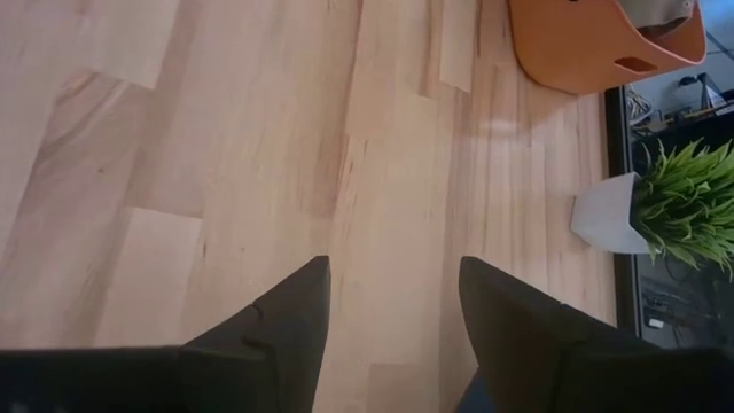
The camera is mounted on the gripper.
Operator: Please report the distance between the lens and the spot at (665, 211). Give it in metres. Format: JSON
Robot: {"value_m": 0.344}
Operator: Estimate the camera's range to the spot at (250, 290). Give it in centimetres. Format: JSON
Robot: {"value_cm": 25.2}
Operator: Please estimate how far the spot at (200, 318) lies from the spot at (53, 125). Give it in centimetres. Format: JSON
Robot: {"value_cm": 14.3}
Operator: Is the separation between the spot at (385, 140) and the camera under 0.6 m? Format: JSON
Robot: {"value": true}
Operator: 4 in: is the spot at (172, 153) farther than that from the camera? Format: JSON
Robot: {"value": true}
